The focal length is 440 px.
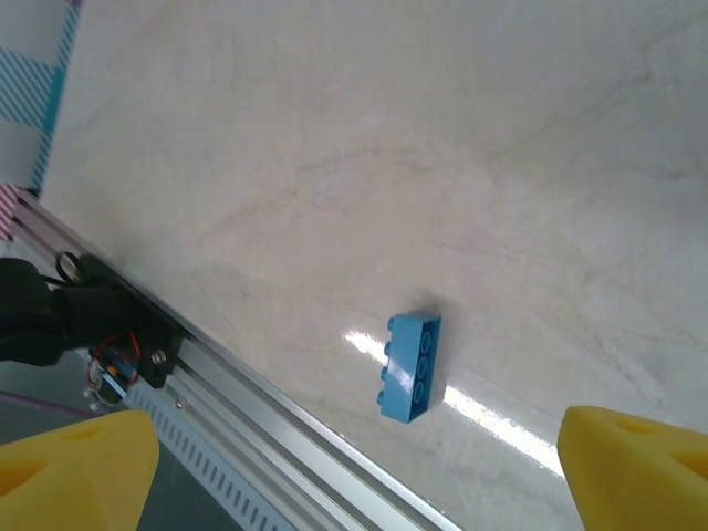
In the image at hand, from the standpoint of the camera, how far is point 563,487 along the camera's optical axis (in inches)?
9.51

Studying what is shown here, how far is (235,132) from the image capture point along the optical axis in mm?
387

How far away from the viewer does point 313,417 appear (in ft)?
1.100

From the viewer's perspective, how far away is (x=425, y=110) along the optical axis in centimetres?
29.1

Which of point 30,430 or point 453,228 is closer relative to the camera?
point 453,228

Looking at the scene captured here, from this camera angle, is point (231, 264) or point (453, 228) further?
point (231, 264)

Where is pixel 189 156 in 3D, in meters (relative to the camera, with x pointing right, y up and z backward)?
(-0.154, 0.107, -0.420)

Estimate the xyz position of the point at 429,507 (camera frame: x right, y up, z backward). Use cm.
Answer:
(5.3, -15.8, -28.3)

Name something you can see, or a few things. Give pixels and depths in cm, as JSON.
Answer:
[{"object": "blue brick", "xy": [415, 367], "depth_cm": 26.0}]

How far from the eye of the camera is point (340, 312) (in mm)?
323

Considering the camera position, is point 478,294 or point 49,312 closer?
point 478,294

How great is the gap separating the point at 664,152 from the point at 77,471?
10.65 inches

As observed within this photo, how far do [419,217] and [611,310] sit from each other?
12.4cm

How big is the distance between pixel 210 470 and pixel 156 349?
126 mm

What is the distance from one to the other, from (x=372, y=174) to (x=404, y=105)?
51 mm

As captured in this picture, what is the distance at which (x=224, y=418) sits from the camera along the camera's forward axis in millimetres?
386

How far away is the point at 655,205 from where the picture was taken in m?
0.222

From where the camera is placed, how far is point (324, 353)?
1.083ft
